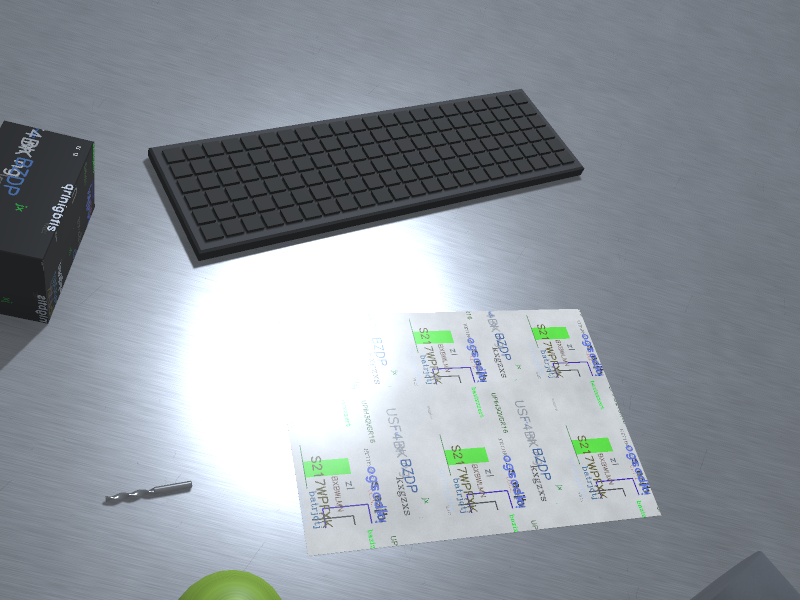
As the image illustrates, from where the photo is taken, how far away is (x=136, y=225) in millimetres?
777

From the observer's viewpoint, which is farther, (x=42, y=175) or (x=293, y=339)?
(x=293, y=339)

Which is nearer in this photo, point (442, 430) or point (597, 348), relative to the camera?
point (442, 430)

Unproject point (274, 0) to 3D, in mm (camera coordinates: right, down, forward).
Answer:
(-143, -342, 1022)

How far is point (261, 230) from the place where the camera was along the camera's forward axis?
2.596ft

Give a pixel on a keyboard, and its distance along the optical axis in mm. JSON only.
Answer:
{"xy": [356, 169], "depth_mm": 869}

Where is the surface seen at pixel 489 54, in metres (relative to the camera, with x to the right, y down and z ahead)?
(0.107, -0.293, 1.068)

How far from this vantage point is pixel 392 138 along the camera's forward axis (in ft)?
2.981

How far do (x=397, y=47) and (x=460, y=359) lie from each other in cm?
42.7

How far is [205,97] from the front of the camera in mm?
896

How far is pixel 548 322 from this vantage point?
83.2 centimetres

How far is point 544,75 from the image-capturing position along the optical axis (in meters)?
1.071

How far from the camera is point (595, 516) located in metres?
0.719

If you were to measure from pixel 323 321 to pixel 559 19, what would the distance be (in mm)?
608

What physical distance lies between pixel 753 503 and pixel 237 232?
502 millimetres

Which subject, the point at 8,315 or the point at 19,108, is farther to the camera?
the point at 19,108

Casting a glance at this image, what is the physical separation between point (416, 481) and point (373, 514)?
0.151 ft

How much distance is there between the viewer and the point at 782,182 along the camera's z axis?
3.492 feet
